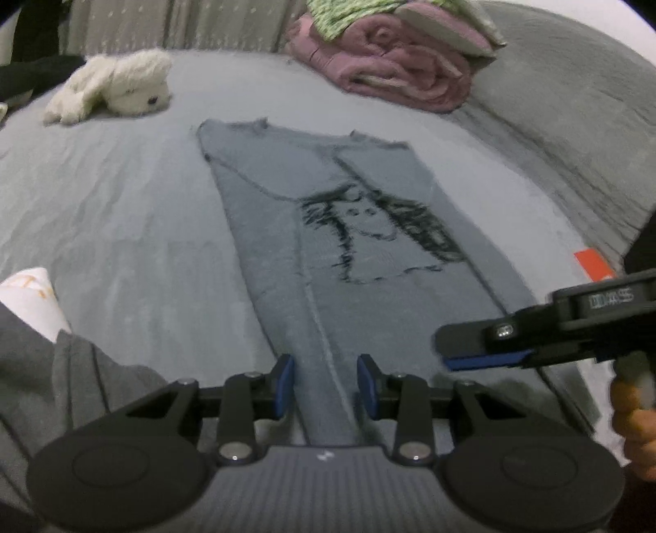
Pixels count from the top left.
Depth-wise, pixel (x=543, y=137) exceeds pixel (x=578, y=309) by 21.5 inches.
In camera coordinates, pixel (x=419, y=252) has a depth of 11.5 inches.
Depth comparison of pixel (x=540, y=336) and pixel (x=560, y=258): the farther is pixel (x=560, y=258).
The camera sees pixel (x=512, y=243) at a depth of 15.3 inches.
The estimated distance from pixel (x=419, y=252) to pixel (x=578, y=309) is 7.9 inches.
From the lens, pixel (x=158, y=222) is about 8.7 inches away.
